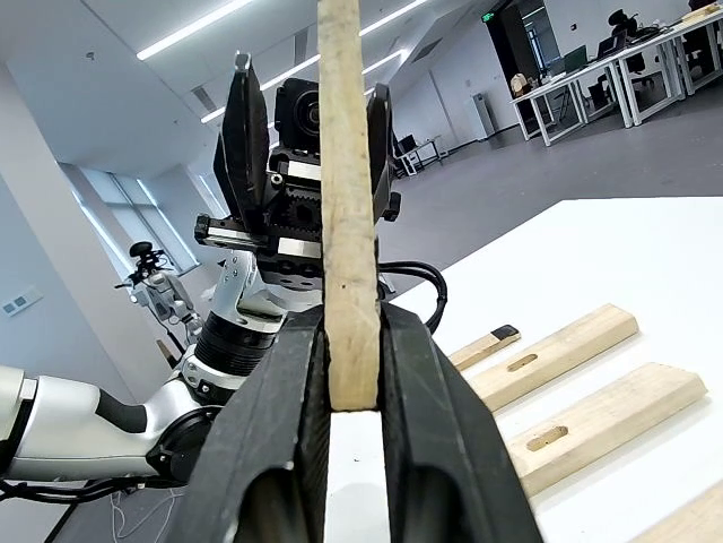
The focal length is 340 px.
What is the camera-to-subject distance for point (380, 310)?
8.2cm

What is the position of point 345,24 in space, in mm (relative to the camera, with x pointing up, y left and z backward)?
(69, 3, -88)

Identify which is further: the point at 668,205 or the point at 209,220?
the point at 668,205

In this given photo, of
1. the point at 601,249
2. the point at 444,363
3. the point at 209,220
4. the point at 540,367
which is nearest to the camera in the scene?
the point at 444,363

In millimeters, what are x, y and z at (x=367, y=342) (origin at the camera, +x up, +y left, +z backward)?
(-11, -2, -75)

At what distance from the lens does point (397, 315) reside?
82mm

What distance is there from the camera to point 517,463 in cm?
25.0

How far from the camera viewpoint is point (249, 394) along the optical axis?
6.3 cm

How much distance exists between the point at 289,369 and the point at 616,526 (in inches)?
10.06

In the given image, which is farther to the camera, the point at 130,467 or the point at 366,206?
the point at 130,467

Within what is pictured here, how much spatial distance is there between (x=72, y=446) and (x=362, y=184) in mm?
278

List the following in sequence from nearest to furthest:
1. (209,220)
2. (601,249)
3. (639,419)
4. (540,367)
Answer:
(209,220)
(639,419)
(540,367)
(601,249)

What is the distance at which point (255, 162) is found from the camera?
14.2cm

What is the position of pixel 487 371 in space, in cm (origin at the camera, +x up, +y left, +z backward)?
(-8.1, -13.2, -35.3)

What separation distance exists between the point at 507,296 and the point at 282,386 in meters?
0.494

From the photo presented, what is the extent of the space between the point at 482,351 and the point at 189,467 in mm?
313

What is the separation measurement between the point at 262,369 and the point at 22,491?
12.00 inches

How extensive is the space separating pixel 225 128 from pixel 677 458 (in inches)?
12.76

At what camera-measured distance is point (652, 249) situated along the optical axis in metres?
0.428

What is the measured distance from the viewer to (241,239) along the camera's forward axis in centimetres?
16.2

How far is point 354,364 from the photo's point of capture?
7.4 cm

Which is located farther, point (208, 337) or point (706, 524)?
point (208, 337)

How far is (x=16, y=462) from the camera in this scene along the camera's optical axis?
21.4 centimetres
